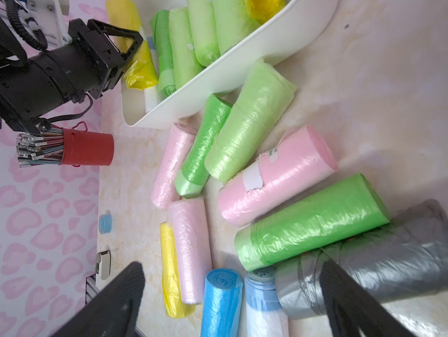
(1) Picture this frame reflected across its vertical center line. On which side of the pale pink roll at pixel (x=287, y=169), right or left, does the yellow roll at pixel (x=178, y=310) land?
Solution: right
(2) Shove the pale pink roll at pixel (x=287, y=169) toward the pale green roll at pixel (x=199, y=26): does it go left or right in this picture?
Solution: left
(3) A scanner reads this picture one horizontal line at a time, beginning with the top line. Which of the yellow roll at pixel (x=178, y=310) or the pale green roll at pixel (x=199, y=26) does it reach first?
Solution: the pale green roll
